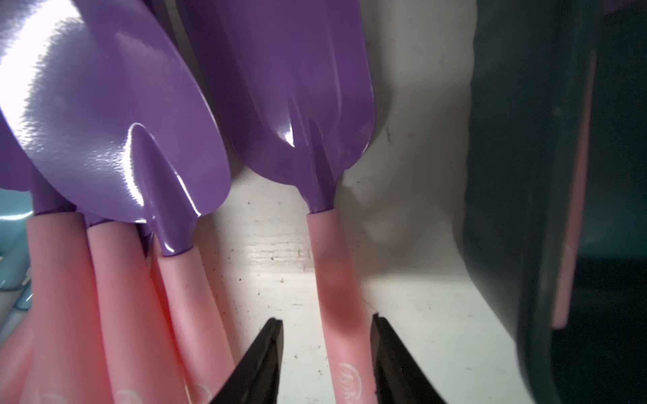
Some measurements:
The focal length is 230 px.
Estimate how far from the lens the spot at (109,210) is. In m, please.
0.102 m.

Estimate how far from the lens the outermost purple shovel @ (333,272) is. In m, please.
0.108 m.

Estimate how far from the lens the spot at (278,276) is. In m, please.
0.134 m.

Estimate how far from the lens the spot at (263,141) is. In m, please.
0.110 m.

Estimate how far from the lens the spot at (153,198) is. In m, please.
0.102 m.

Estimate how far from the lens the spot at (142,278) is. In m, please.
0.107 m.

